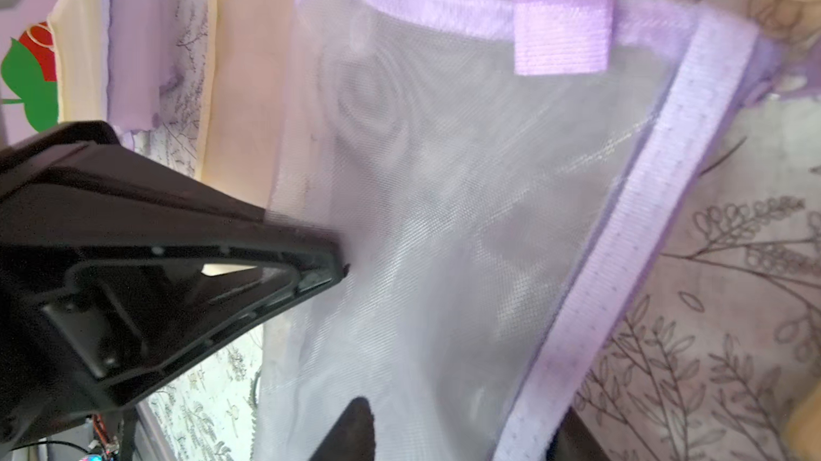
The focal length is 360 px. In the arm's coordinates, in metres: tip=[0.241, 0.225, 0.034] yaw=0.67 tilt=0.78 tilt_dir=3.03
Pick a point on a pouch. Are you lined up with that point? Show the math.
Pouch: pixel (447, 210)
Going straight down, the gripper lands at: (500, 390)
Gap right in the image ≈ -0.013 m
Gap up in the image ≈ 0.053 m
Image right, in the arm's axes = (cos(yaw), sin(yaw)) = (cos(0.67), sin(0.67)) = (0.784, 0.621)
Image up, in the arm's axes = (-sin(yaw), cos(yaw)) = (-0.621, 0.784)
Move = gap right × image right + gap up × image up = -0.013 × (0.784, 0.621) + 0.053 × (-0.621, 0.784) = (-0.043, 0.033) m
New position = tip + move = (0.241, 0.225) + (-0.043, 0.033) = (0.198, 0.258) m
Length of the move = √((-0.043)² + 0.033²) = 0.054 m
Lined up (within 0.02 m)? 0.054 ≥ 0.02, so no
